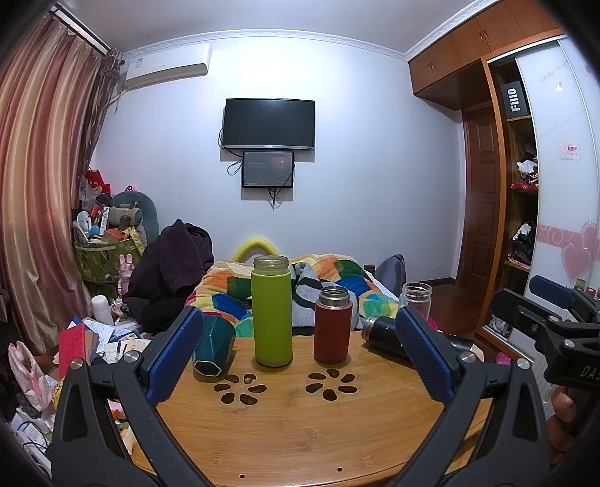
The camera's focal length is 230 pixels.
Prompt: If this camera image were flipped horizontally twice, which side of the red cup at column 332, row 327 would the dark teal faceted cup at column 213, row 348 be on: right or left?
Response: left

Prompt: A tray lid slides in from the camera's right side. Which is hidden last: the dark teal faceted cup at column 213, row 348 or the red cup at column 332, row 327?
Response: the dark teal faceted cup

